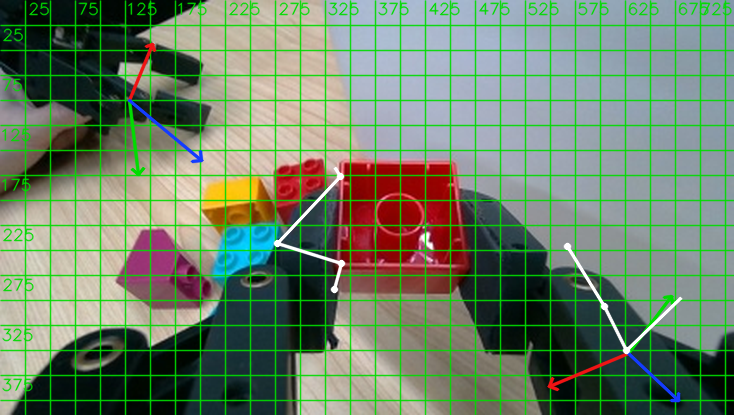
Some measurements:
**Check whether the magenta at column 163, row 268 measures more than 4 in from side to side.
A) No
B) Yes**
A

